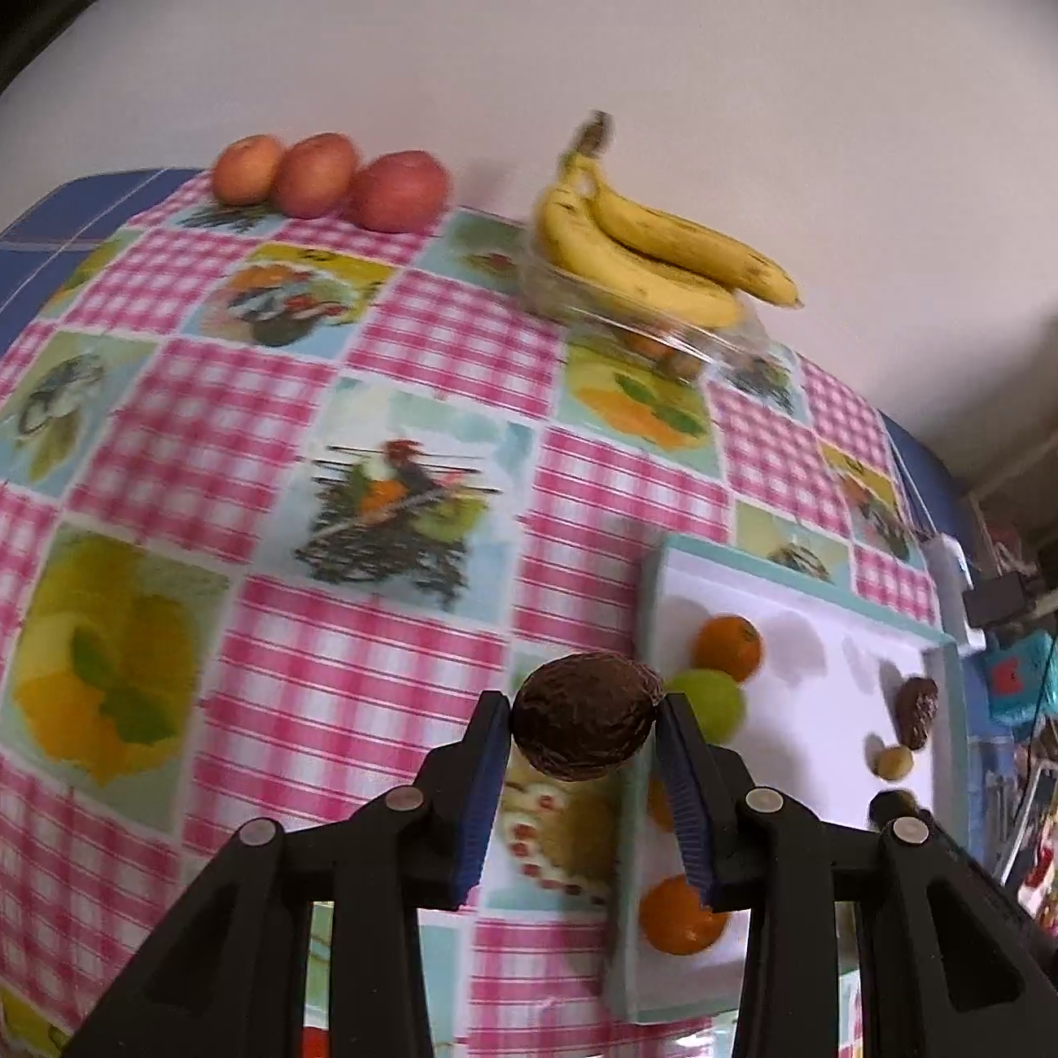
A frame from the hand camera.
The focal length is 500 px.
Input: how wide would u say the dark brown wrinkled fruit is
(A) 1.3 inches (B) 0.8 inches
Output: A
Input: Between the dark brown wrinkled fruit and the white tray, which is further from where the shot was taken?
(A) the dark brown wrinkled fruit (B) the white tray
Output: B
